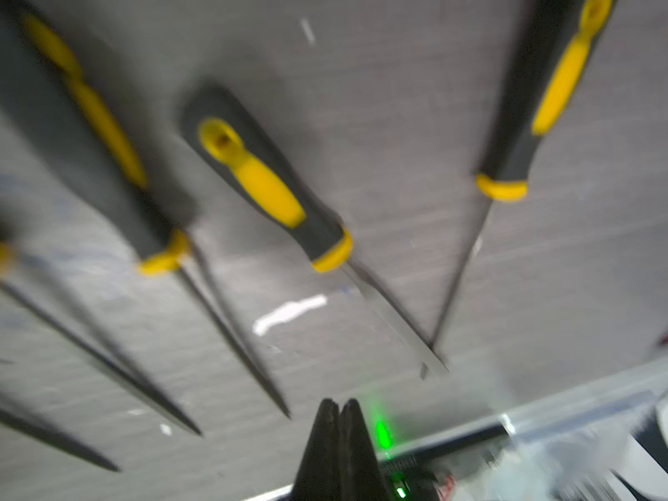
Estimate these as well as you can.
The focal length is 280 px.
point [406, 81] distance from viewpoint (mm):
81
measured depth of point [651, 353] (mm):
228
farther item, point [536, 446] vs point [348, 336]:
point [536, 446]
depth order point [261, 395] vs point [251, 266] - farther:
point [261, 395]
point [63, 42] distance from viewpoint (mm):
64
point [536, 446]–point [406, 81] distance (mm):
341
